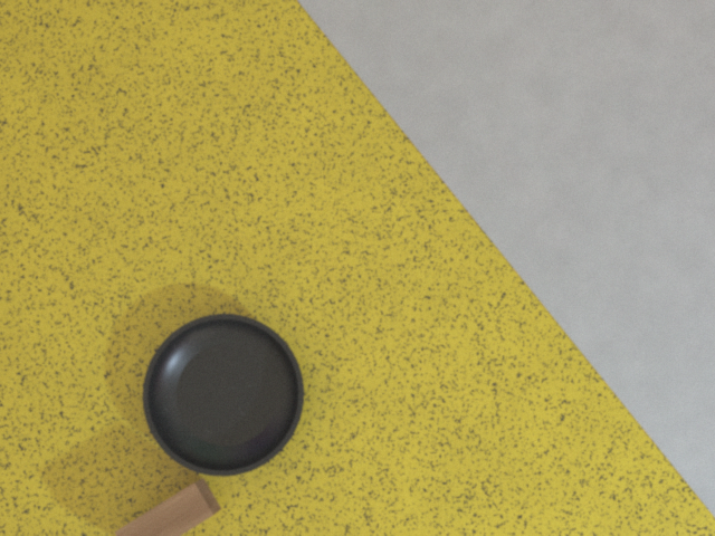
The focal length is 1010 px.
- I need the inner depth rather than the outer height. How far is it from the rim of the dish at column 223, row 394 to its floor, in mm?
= 23
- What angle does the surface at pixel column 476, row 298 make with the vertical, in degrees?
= 90
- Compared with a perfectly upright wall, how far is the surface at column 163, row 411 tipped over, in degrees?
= 51
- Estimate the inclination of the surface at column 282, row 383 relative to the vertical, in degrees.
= 61
